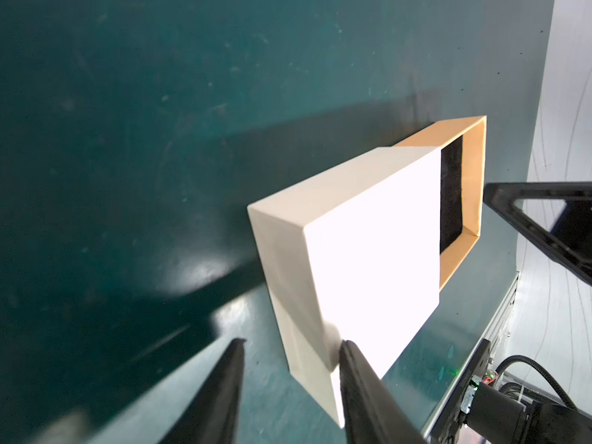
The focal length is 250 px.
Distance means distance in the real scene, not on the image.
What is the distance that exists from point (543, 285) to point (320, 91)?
67.3 cm

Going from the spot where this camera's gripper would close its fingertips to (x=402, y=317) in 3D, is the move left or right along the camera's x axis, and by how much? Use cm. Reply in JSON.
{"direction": "right", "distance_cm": 5.3}

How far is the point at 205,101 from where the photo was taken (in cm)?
8.2

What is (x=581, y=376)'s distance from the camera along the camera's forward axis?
54.0 cm

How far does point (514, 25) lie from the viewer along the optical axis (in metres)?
0.260

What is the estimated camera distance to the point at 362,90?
12.9cm

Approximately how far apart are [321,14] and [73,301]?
0.132m

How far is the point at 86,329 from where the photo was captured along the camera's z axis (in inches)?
2.90

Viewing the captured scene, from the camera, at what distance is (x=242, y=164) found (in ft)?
0.309

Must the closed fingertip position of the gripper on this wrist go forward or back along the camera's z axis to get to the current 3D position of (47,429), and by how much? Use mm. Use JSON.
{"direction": "back", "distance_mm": 24}

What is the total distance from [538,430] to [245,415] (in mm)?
417

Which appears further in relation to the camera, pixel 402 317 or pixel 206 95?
pixel 402 317

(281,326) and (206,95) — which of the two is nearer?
(206,95)

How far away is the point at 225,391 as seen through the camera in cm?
7.2

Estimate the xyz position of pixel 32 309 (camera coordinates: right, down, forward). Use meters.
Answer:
(-0.069, 0.022, 0.065)

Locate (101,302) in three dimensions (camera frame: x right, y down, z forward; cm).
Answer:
(-5.8, 2.2, 7.5)

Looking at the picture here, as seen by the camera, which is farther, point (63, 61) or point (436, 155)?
point (436, 155)

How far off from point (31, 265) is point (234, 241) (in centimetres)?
5.6

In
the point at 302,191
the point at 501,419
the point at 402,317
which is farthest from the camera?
the point at 501,419

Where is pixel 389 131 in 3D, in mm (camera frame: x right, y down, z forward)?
(56, -51, 150)

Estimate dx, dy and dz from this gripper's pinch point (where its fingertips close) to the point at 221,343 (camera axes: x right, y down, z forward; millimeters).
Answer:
(-30, -1, 7)

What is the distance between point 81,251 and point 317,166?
9.2 cm

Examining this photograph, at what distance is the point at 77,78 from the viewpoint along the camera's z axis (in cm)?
6.2

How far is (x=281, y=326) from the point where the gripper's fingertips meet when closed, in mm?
23

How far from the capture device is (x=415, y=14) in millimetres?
146

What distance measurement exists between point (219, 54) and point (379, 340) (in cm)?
12.5

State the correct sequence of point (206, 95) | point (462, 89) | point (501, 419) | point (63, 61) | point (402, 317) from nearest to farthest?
point (63, 61), point (206, 95), point (402, 317), point (462, 89), point (501, 419)
